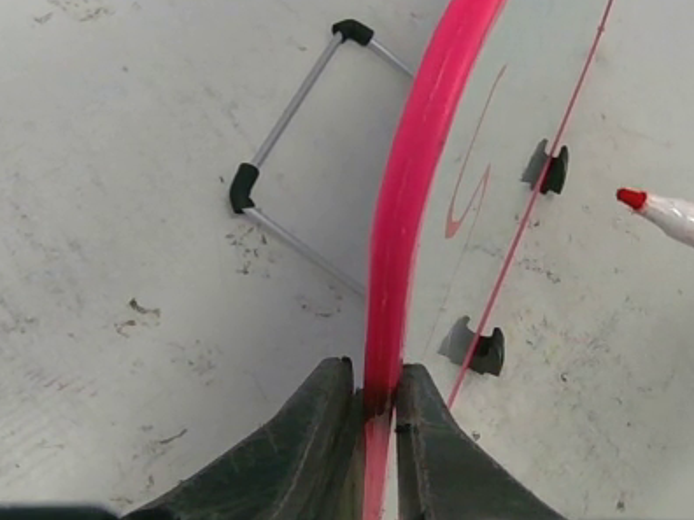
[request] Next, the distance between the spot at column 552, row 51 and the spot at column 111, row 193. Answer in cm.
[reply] around 33.6 centimetres
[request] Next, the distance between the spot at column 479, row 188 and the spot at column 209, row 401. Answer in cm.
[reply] around 21.5 centimetres
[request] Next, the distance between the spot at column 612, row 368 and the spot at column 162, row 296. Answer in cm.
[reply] around 28.1 centimetres
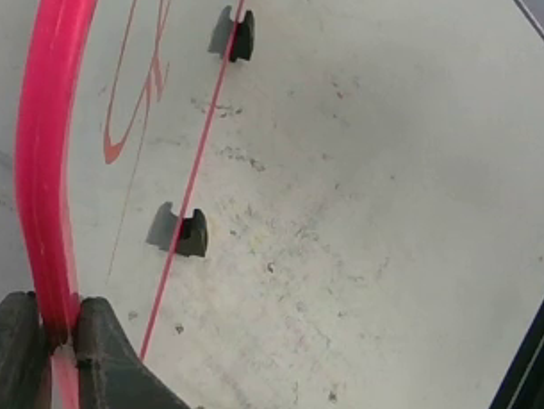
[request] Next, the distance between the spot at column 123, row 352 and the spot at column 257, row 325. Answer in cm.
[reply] around 34.2 centimetres
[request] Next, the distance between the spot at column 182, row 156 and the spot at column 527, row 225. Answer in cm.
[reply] around 31.2 centimetres
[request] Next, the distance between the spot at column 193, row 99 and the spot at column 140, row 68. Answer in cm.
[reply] around 4.0 centimetres
